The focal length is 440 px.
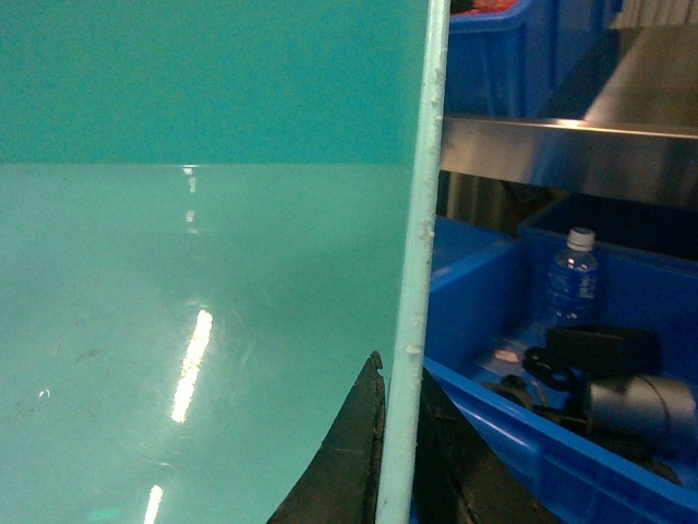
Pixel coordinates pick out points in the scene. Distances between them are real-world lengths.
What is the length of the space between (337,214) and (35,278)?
0.143 metres

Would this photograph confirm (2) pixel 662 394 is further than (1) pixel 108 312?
Yes

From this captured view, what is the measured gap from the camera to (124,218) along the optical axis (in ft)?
0.675

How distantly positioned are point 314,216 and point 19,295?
13.9cm

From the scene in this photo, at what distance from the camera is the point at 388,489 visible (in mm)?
64

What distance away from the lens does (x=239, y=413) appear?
0.534 ft

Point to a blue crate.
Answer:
(544,415)

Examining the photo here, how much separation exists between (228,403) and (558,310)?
0.587 meters

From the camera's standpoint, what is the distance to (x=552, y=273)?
0.636 meters

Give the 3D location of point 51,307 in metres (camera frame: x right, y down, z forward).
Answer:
(-0.136, 0.016, 0.193)

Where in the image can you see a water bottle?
[568, 278]

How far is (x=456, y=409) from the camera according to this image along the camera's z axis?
0.081m

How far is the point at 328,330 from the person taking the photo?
6.74 inches

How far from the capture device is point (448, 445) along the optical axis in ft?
0.237

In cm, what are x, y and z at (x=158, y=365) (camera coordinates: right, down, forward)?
(-8.0, 3.8, 17.6)

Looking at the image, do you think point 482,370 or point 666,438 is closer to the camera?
point 666,438

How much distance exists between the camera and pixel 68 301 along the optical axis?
0.635 feet

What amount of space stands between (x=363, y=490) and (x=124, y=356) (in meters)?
0.151

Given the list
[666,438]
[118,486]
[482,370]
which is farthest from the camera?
[482,370]
